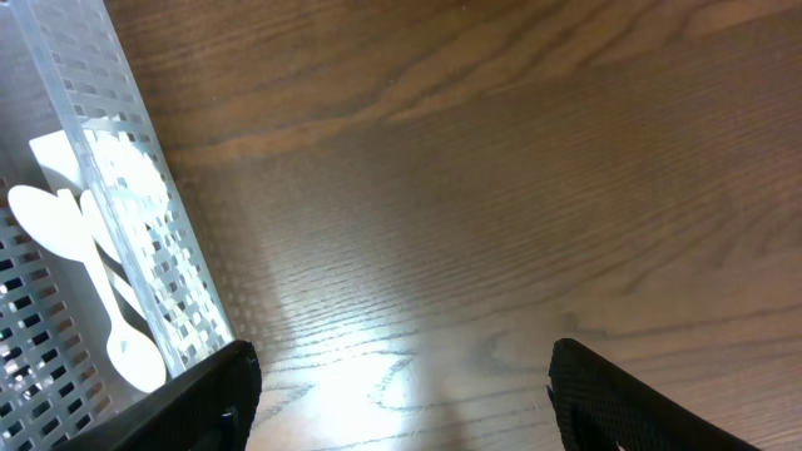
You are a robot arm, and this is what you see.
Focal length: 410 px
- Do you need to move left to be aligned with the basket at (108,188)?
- yes
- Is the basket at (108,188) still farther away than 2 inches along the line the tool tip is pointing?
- yes
